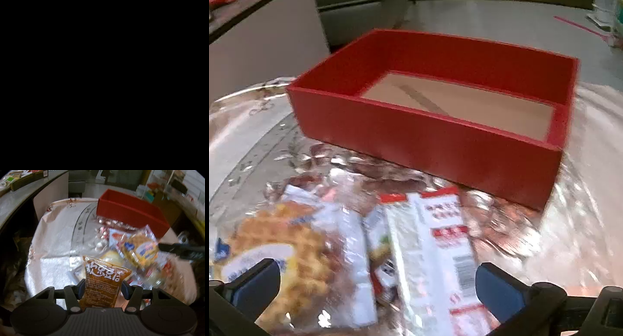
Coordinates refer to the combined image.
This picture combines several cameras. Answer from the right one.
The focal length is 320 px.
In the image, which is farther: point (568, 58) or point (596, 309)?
point (568, 58)

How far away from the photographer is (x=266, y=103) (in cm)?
44.8

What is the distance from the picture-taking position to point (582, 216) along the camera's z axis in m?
0.26

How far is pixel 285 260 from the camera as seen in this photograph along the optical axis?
6.47 inches

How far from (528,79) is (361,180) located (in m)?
0.23

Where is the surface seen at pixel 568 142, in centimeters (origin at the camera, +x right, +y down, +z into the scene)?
(16.9, -3.0, 32.8)

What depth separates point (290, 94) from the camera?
330 mm

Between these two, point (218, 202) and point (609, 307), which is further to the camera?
point (218, 202)

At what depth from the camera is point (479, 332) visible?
0.614 feet

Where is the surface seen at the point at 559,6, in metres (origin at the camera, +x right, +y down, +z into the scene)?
(0.846, -0.936, 1.566)

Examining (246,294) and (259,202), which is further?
(259,202)

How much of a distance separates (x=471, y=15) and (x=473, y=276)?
4.939 ft

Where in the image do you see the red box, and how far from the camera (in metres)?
(437, 141), 0.273 metres

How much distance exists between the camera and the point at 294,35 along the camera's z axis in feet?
2.25

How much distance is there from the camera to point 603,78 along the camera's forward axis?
3.135ft

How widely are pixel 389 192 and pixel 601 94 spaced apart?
1.105ft

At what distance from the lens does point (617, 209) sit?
26.0 centimetres

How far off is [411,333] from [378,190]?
14.3 centimetres
